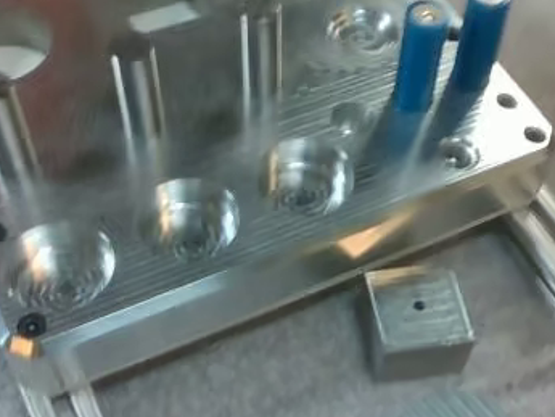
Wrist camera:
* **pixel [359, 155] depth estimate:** 41.1 cm
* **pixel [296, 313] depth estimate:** 42.9 cm
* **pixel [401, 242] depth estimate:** 41.3 cm
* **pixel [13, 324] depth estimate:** 35.9 cm
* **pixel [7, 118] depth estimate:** 37.4 cm
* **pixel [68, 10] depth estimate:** 45.8 cm
